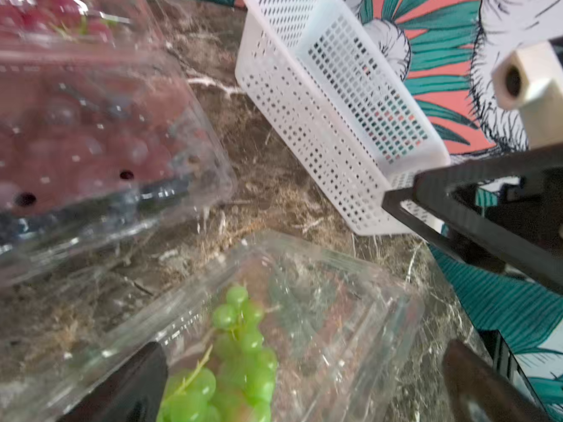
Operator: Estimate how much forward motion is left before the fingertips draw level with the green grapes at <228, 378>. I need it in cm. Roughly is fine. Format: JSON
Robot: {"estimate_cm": 6}
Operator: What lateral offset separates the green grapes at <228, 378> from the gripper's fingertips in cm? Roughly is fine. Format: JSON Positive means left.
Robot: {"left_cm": 5}
